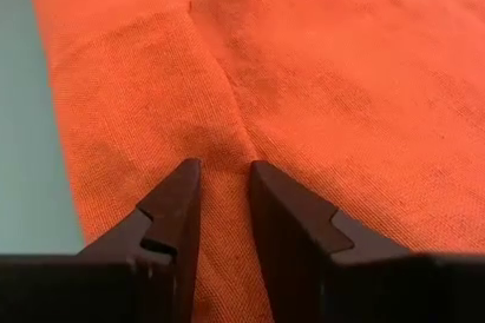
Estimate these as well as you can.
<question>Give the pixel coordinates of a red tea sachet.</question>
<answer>I can't spot any red tea sachet.</answer>
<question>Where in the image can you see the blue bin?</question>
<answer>I can't answer that: there isn't a blue bin in the photo.</answer>
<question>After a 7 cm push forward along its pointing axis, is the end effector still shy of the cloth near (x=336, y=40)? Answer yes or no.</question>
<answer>no</answer>
